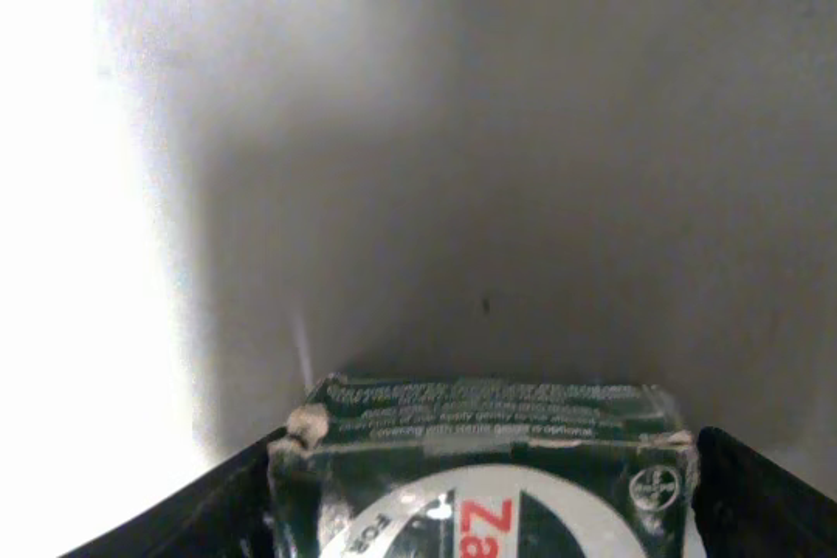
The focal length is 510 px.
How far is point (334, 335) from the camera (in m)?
0.10
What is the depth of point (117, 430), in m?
0.10
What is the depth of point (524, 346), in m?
0.10
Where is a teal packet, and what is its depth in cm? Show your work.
Position in the image: (453, 467)
Endpoints: (268, 467), (695, 467)
Span in the image = 695 - 268 = 427 px
Real span: about 6.6 cm
Distance = focal length * real span / span in the image = 510 * 6.6 / 427 = 7.9 cm
